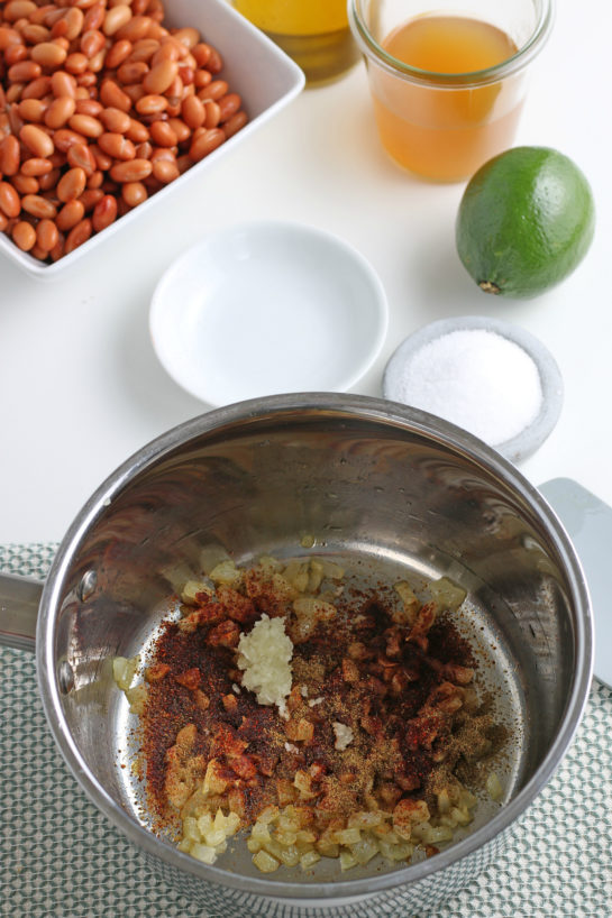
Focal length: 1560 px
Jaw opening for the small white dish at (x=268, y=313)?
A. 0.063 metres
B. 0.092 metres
B

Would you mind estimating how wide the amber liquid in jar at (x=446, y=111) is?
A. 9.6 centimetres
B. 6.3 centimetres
B

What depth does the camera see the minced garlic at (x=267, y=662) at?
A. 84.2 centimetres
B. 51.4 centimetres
B

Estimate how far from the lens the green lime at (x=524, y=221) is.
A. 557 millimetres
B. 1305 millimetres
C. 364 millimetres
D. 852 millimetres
A

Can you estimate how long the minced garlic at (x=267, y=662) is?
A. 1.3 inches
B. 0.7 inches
A

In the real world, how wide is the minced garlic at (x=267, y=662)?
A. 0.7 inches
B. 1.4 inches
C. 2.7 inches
A

